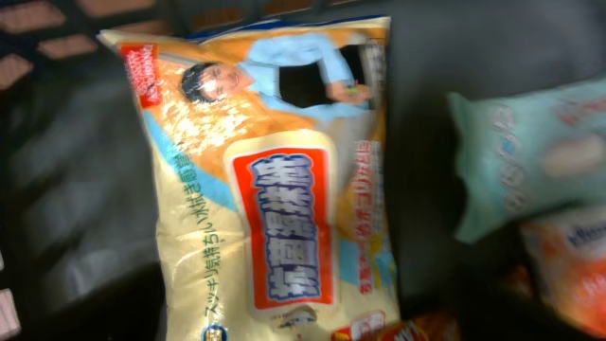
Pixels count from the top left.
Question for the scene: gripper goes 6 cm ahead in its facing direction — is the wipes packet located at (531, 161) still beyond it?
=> yes
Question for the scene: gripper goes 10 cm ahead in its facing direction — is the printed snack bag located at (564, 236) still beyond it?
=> no
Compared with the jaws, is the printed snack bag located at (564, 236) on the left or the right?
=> right
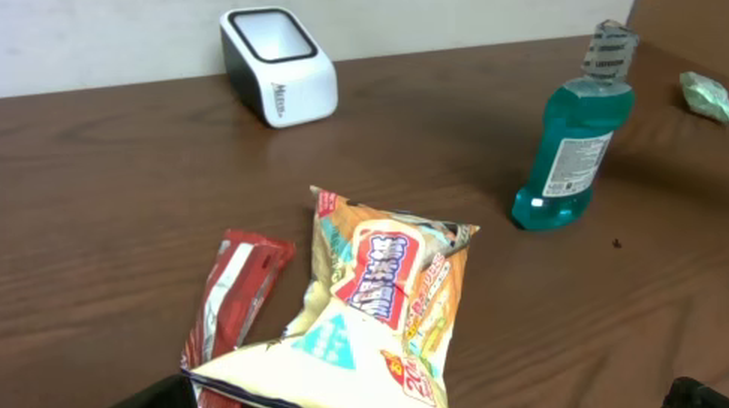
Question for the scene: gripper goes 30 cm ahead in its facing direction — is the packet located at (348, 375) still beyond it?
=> no
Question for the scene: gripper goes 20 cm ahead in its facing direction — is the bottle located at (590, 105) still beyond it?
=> yes
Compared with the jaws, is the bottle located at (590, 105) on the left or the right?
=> right
